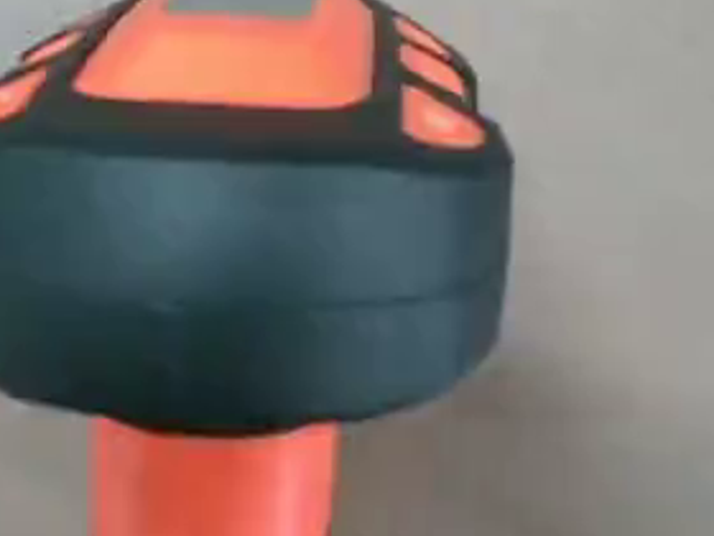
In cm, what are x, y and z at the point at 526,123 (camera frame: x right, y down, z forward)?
(3.5, -2.9, 21.1)

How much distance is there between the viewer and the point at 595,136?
211 millimetres

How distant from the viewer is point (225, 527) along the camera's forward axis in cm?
9.6

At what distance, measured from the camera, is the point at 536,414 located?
0.21 meters

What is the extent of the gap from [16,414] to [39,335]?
147 mm

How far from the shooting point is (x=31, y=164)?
0.250 feet

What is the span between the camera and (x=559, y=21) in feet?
0.69

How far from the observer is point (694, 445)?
0.701ft

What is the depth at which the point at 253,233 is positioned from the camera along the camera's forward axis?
76mm

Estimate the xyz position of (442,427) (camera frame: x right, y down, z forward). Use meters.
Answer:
(0.018, 0.035, 0.213)

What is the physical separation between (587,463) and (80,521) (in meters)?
0.11

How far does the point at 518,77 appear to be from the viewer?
8.30 inches

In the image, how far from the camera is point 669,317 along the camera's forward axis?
21.3cm

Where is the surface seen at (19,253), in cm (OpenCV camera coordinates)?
(-2.7, -0.1, 7.7)
